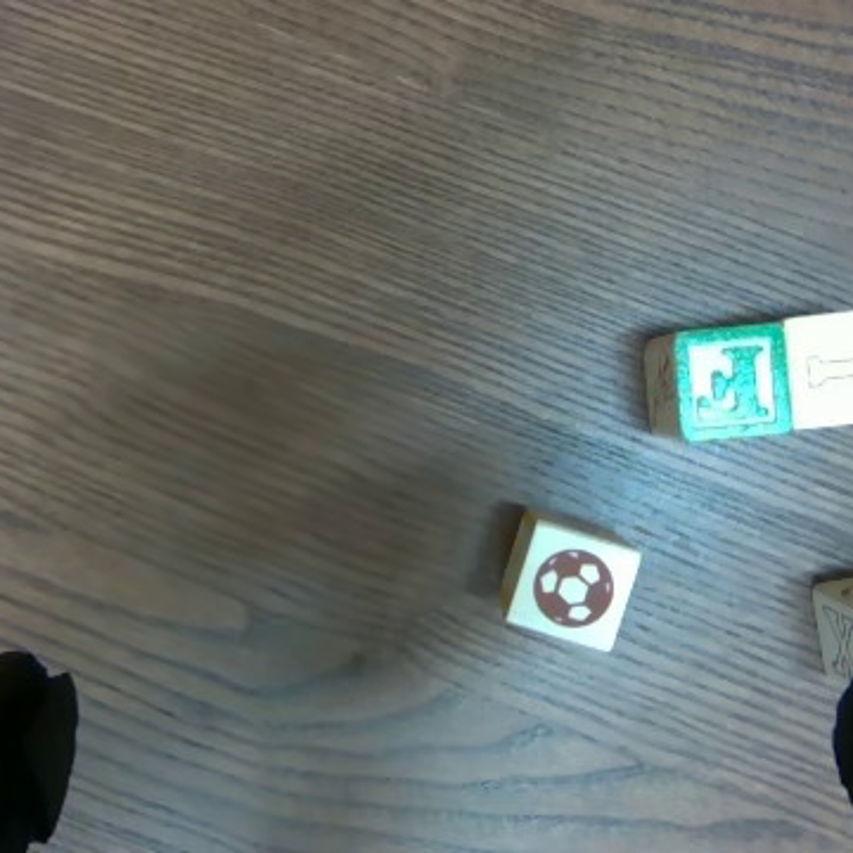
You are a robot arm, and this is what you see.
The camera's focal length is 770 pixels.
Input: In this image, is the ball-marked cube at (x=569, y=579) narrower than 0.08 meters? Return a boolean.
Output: true
